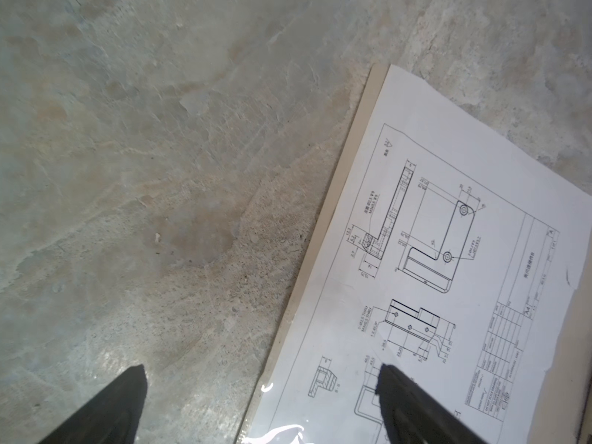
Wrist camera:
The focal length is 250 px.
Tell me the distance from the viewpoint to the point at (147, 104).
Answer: around 0.133 metres
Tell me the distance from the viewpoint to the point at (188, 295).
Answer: around 0.133 metres
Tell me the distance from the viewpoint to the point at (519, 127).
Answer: around 0.222 metres
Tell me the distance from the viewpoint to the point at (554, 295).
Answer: around 0.220 metres
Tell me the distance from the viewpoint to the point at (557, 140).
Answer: around 0.234 metres
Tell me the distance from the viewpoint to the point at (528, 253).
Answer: around 0.214 metres
